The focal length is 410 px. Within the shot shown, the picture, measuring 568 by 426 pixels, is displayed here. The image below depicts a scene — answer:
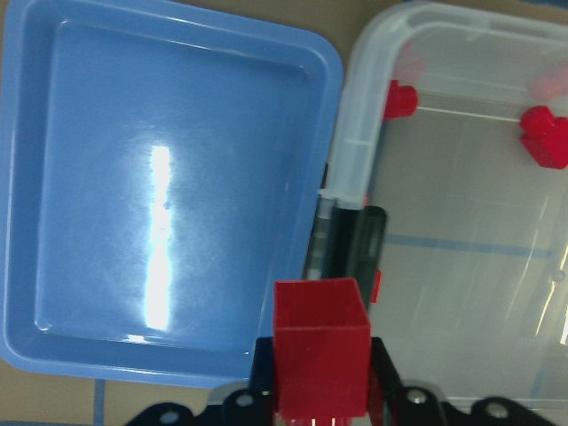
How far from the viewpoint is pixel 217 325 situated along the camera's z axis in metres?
0.34

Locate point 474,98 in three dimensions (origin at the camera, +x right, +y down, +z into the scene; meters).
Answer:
(0.132, -0.082, 0.289)

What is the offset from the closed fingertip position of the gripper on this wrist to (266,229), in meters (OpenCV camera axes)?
(-0.027, -0.046, 0.154)

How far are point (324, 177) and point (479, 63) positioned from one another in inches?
4.91

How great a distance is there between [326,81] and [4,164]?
0.23 metres

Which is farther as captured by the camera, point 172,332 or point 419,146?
point 172,332

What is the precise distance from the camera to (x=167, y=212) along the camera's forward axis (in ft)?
1.01

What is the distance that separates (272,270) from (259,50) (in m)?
0.16

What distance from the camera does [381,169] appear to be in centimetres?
29.6

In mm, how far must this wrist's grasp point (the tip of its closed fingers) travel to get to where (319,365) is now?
36

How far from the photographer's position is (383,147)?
0.29 meters

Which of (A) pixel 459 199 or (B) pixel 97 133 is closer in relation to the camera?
(B) pixel 97 133

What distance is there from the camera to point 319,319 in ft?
0.43

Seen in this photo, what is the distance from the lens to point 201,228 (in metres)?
0.31

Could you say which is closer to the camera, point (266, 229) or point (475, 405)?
point (475, 405)

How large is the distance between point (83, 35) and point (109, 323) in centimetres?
21.1

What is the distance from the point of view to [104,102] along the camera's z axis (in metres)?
0.28

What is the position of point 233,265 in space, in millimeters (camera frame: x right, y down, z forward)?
(-41, 40, 322)

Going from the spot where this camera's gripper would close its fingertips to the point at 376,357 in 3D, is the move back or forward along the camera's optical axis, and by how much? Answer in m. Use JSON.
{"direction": "back", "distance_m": 0.031}

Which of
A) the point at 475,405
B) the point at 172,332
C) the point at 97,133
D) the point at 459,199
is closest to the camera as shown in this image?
the point at 475,405

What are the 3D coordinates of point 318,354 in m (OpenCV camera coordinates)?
(0.010, 0.043, 0.126)

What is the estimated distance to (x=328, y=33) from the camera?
27.7 centimetres

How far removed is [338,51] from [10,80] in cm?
21.9

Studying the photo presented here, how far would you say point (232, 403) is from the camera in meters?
0.11

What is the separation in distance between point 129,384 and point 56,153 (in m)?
0.20

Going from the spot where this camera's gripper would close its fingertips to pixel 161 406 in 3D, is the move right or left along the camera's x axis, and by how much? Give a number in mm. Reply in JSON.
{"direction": "left", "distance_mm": 44}

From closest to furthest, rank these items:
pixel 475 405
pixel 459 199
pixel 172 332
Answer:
pixel 475 405, pixel 459 199, pixel 172 332
